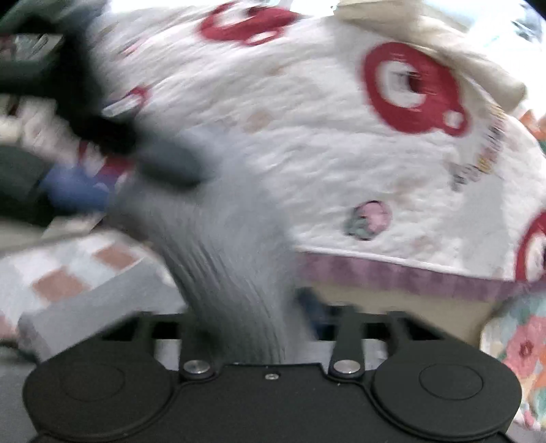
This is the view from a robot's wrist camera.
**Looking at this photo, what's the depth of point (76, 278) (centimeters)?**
26.9

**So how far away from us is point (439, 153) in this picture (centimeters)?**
34.9

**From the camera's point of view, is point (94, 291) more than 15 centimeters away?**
yes

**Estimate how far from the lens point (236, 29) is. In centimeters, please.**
36.5

